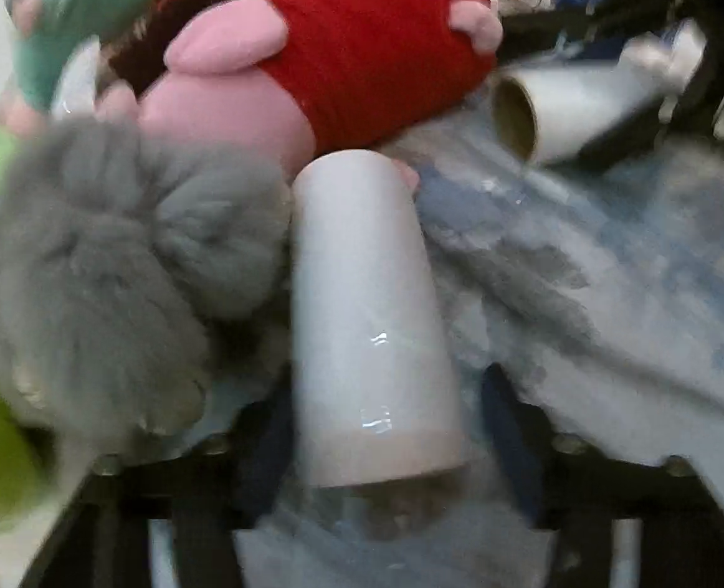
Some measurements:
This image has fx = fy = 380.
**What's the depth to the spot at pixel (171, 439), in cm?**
12.6cm

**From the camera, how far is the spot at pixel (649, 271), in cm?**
13.2cm

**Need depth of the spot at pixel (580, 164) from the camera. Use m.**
0.162m

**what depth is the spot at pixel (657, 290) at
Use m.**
0.128m

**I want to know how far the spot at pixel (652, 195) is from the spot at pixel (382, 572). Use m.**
0.205m

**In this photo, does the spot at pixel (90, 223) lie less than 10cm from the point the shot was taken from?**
Yes

